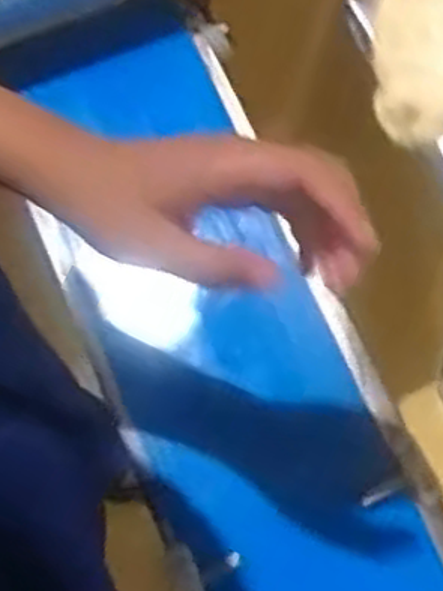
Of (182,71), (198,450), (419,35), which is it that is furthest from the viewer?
(182,71)

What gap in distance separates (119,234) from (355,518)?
12.27 inches

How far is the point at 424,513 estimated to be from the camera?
25.49 inches

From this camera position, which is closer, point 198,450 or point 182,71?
point 198,450

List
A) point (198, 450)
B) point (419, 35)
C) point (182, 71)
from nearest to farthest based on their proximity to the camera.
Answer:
point (419, 35)
point (198, 450)
point (182, 71)

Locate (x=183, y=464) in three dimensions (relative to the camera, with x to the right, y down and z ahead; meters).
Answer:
(-0.024, 0.113, 0.684)

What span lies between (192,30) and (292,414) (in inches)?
12.59

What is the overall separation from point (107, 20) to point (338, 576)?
470 millimetres

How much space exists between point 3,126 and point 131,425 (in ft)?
0.944

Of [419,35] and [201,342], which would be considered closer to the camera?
[419,35]

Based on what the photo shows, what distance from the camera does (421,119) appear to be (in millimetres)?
532

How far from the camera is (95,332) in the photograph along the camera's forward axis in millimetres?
707

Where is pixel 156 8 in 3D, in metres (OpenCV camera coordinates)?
(-0.053, -0.236, 0.804)

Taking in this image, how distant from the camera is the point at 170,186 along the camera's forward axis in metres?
0.421

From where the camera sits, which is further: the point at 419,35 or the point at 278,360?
the point at 278,360

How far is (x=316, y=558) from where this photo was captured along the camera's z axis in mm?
663

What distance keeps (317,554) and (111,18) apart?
451mm

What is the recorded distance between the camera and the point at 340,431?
66.9 centimetres

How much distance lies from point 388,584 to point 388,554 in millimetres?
19

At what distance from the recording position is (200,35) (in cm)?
78.2

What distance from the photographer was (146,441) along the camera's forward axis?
68.7 centimetres

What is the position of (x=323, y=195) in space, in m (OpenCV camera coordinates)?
(0.041, -0.041, 0.397)

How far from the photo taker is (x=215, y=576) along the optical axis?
653 mm
